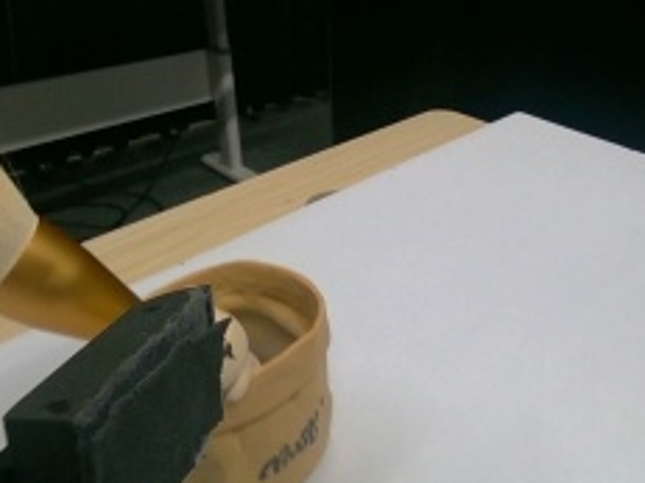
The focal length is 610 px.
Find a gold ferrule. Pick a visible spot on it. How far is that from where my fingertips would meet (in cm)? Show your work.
Where the fingertips would meet: pixel (464, 319), depth ≈ 11.4 cm
Gold ferrule: pixel (62, 294), depth ≈ 17.9 cm
Ahead = object depth − fingertip depth = 17.9 − 11.4 = 6.5 cm
Right of the fingertips ≈ -11.3 cm
Down from the fingertips ≈ -0.3 cm
Total distance = √(ahead² + right² + down²) = √(6.5² + (-11.3)² + (-0.3)²) = 13.0 cm
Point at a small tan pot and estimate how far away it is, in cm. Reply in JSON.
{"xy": [266, 442], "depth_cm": 21.6}
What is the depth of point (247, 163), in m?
2.048
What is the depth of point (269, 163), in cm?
206.3
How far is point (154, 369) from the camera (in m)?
0.076
